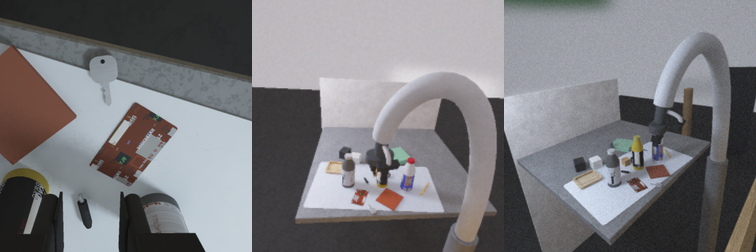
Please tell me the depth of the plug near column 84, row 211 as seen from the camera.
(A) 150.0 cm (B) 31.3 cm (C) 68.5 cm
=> (B)
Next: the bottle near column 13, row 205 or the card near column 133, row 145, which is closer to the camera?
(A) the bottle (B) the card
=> (A)
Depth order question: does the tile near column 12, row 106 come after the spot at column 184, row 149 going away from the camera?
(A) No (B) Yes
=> (A)
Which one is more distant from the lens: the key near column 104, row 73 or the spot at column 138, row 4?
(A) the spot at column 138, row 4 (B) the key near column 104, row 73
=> (A)
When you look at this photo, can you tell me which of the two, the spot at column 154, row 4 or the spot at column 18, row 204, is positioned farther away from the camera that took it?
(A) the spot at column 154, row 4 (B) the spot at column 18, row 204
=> (A)
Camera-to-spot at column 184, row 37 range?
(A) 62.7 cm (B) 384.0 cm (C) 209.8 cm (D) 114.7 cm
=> (D)
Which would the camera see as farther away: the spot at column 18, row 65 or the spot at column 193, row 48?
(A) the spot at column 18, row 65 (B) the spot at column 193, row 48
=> (B)
